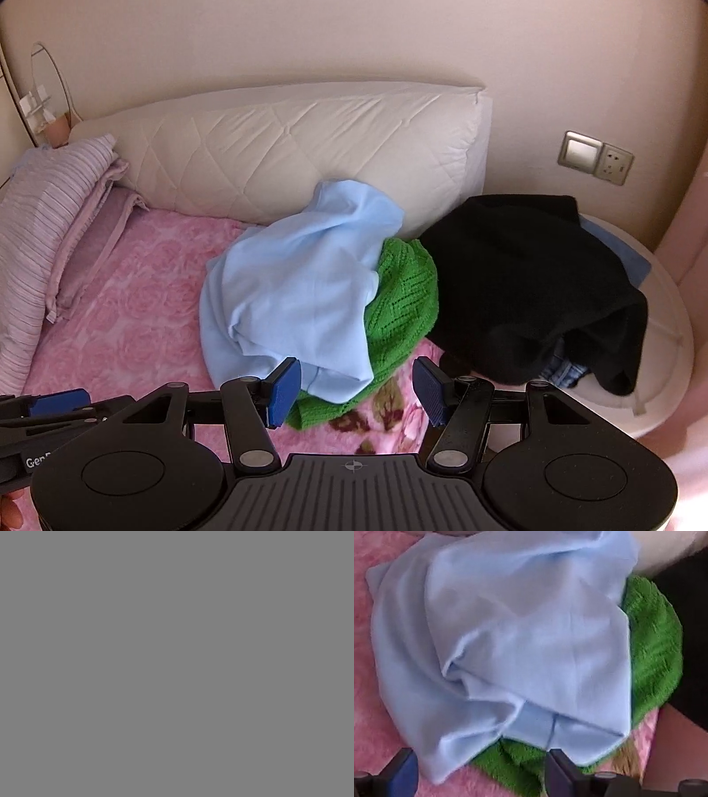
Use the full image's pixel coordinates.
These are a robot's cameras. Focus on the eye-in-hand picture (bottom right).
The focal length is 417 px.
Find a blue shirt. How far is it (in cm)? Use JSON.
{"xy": [512, 649], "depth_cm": 40.4}
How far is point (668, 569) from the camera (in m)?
0.55
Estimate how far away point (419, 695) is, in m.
0.45
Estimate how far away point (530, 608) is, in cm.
43.2
